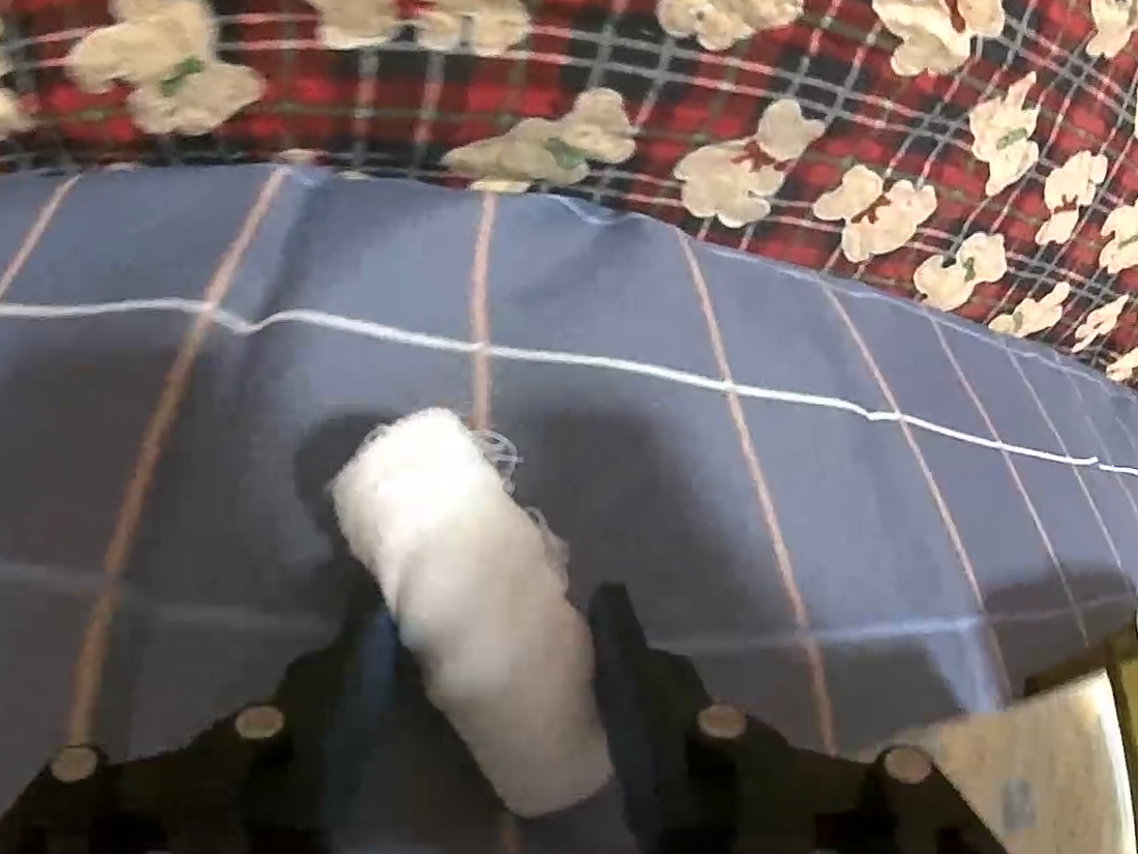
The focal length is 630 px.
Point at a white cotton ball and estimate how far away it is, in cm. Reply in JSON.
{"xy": [472, 583], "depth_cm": 10.9}
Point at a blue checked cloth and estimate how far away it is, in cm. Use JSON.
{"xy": [19, 442], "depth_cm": 13.7}
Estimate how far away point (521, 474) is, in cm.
17.1
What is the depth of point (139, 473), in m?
0.14
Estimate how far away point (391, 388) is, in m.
0.18
